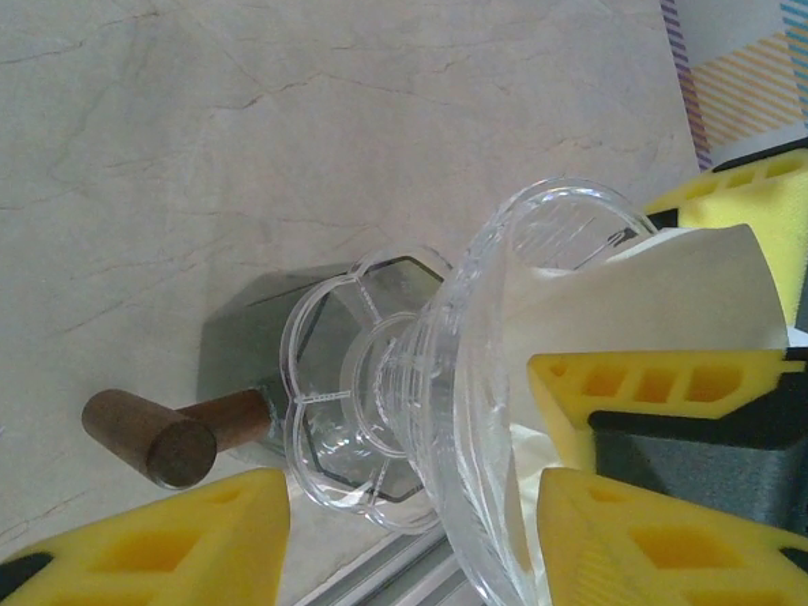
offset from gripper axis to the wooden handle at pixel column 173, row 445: Left: 64 mm, then down: 26 mm.
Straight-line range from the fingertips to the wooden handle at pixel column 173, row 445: 81 mm.
